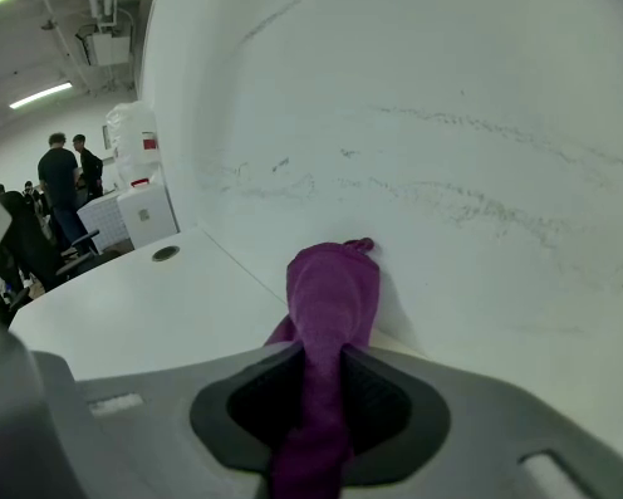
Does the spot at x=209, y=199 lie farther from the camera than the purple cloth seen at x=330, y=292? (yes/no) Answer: yes
